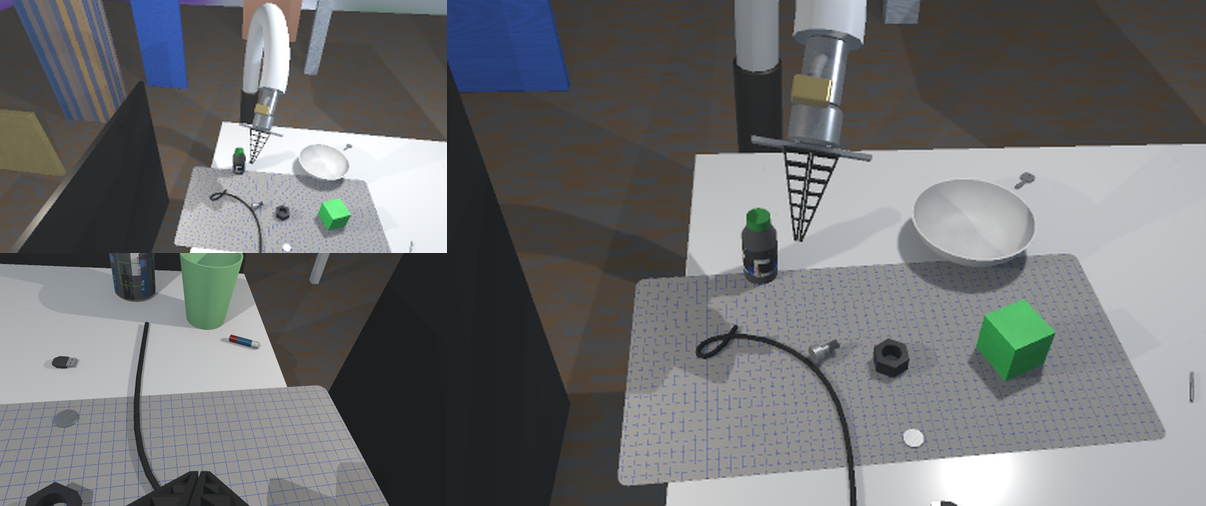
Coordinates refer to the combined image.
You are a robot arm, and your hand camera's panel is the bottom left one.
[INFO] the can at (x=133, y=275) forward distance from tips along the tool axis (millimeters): 327
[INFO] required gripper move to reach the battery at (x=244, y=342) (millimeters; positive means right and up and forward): [42, 106, 310]
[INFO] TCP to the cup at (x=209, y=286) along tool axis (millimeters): 270
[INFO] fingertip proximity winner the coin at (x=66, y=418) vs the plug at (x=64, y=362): coin
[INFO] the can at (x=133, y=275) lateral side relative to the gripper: left
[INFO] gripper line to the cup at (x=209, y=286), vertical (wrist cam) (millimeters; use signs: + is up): 175
